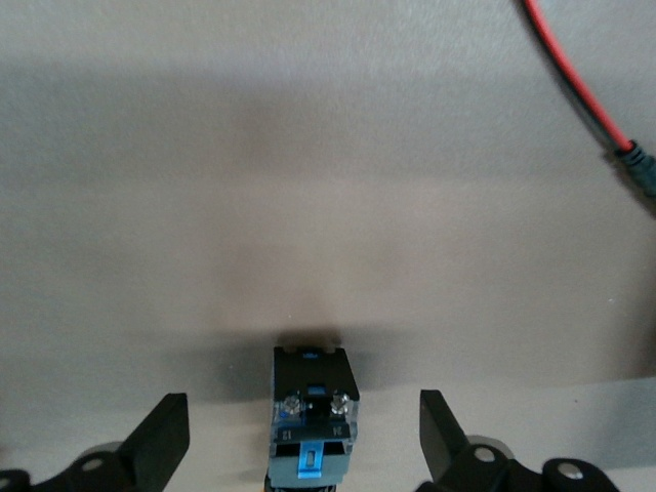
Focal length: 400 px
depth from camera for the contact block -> 5.4 inches from the camera.
